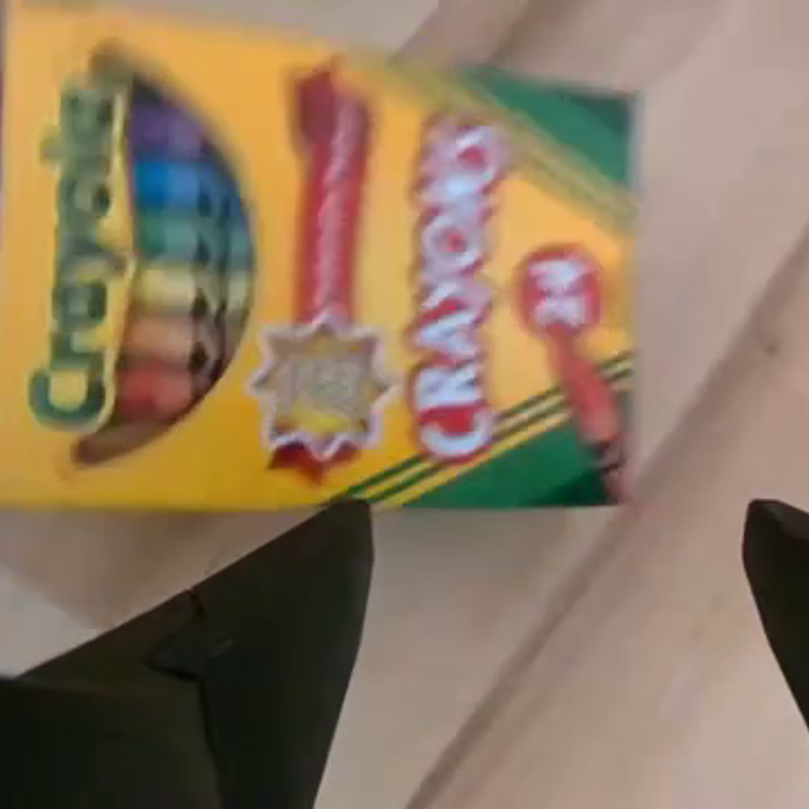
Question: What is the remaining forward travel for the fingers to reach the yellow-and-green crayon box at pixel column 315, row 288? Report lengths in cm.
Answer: 1.2

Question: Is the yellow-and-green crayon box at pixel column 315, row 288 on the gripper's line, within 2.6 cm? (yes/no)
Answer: No.

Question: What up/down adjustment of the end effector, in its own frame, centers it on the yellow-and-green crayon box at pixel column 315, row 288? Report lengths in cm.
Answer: 3.5 up

